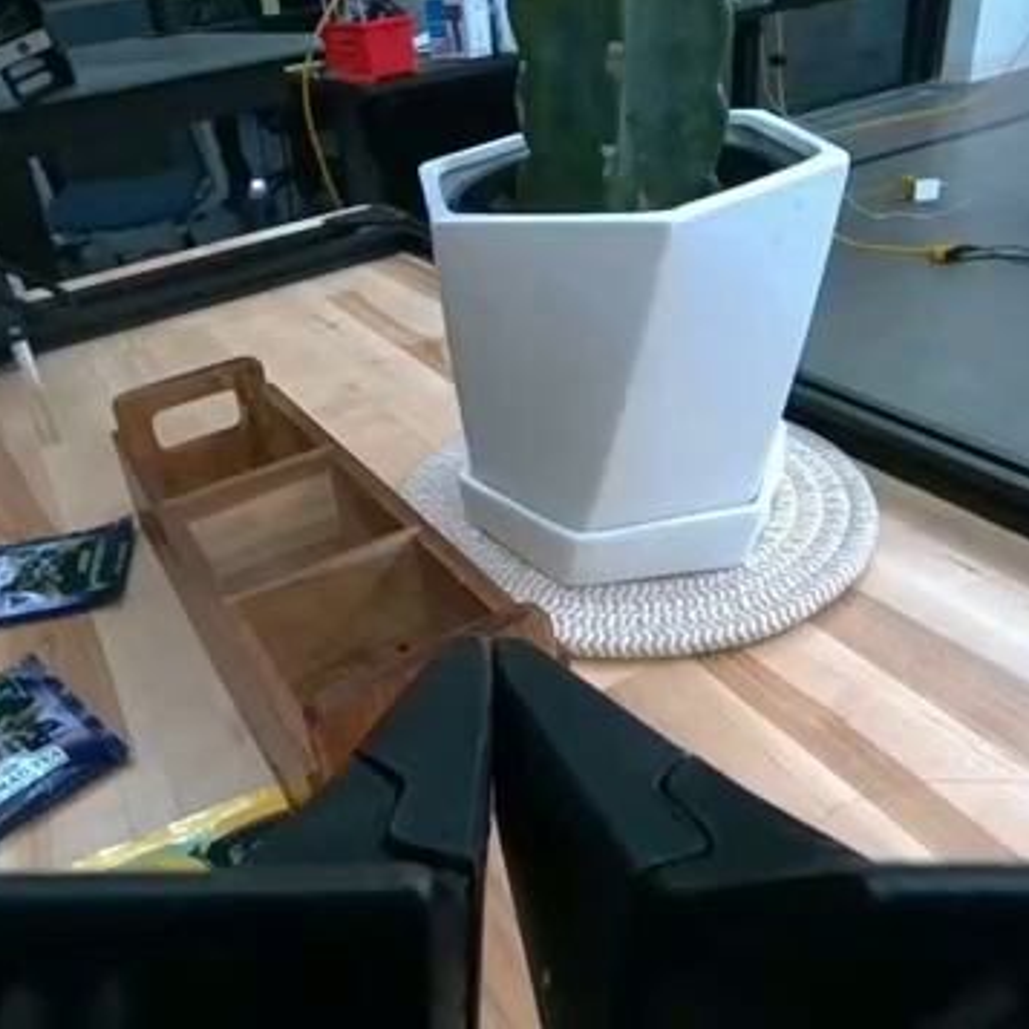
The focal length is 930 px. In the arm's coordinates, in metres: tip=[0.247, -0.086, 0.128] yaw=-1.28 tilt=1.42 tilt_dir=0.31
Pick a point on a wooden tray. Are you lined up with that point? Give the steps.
Wooden tray: pixel (327, 586)
Where the gripper would land if it went straight down: below the picture
Gap right in the picture ≈ -0.055 m
Gap up in the picture ≈ 0.169 m
Picture right, in the arm's axes = (cos(yaw), sin(yaw)) = (cos(-1.28), sin(-1.28)) = (0.287, -0.958)
Picture up, in the arm's axes = (-sin(yaw), cos(yaw)) = (0.958, 0.287)
Move = gap right × picture right + gap up × picture up = -0.055 × (0.287, -0.958) + 0.169 × (0.958, 0.287) = (0.146, 0.101) m
Target = tip + move = (0.247, -0.086) + (0.146, 0.101) = (0.393, 0.015) m
Distance to move = √(0.146² + 0.101²) = 0.178 m
Lined up (within 0.02 m)? 0.178 ≥ 0.02, so no
